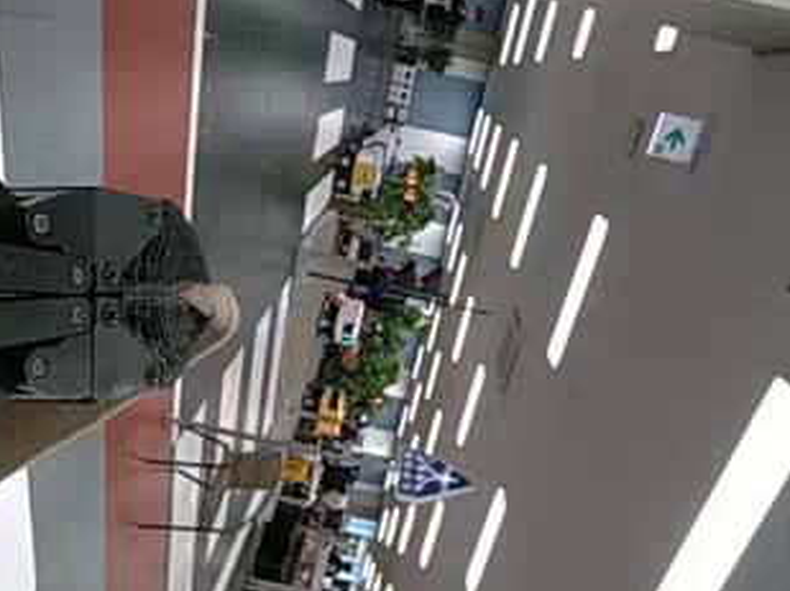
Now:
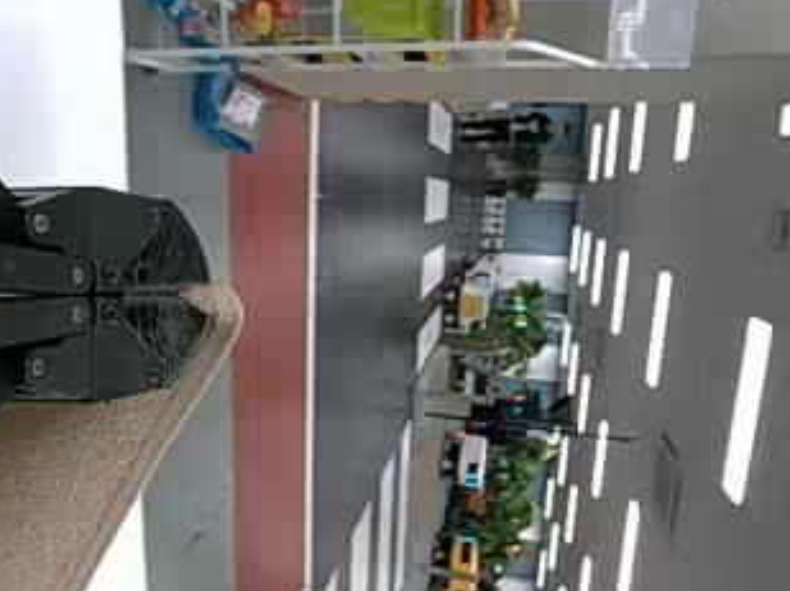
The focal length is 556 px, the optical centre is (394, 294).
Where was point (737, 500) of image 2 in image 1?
[554, 364]
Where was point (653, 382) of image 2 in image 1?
[515, 264]
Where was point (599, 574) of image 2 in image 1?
[446, 423]
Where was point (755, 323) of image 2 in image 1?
[598, 220]
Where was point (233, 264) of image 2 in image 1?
[106, 97]
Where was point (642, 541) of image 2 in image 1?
[483, 397]
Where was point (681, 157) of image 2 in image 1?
[577, 54]
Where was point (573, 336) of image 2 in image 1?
[460, 216]
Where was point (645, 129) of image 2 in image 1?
[554, 20]
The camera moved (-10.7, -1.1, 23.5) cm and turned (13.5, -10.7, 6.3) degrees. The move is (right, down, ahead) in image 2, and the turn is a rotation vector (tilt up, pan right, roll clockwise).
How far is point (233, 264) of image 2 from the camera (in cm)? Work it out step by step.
In image 1: (106, 97)
Lens distortion: small
With the camera's turn undone = (106, 97) rotated by (-13.5, 10.7, -6.3) degrees = (227, 268)
Parallax in x = 227 - 233 = -6 px, too small to triangulate
Estimated depth ~ 222.0 cm
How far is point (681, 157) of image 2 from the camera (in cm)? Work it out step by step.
In image 1: (577, 54)
Lens distortion: small
With the camera's turn undone = (577, 54) rotated by (-13.5, 10.7, -6.3) degrees = (660, 162)
Parallax in x = 660 - 681 = -21 px
Pixels from centre = 660 - 394 = 266 px
Depth = (focal length * move right - pixels from centre * move ahead) / parallax = (556 * (-10.7) - 266 * 23.5) / (-21) = (-5949.2 - 6251) / (-21) = -12200.2 / (-21) = 581.0 cm
